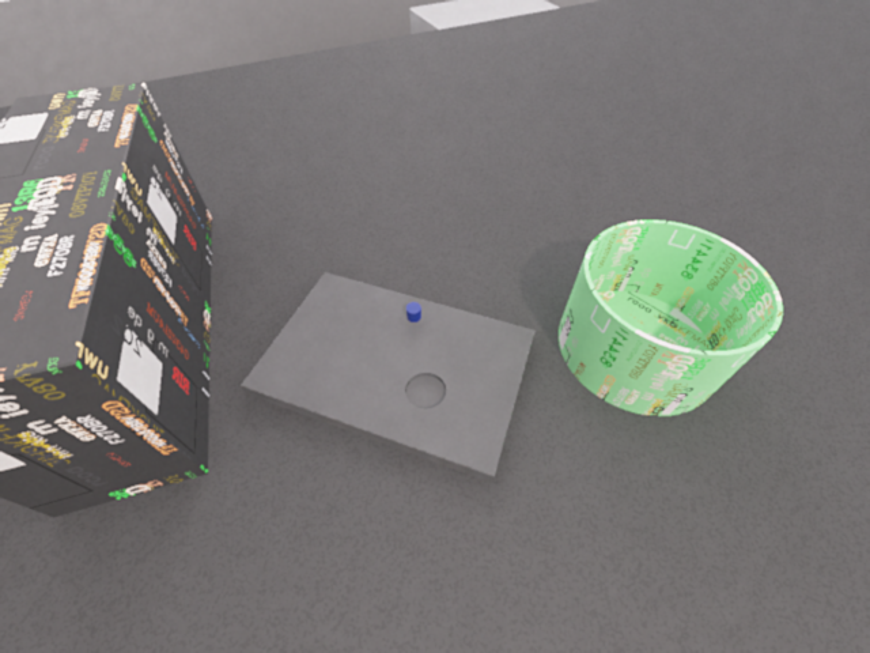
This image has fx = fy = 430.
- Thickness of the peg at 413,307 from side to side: 0.010 m
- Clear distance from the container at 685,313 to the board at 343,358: 0.018 m
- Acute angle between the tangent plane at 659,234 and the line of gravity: 0°
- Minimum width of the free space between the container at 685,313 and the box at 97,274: 0.220 m
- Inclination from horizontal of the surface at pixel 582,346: 90°
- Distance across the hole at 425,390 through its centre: 0.024 m
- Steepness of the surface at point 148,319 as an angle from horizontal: 90°
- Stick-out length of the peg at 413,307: 0.010 m
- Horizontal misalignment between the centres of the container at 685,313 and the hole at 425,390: 0.145 m
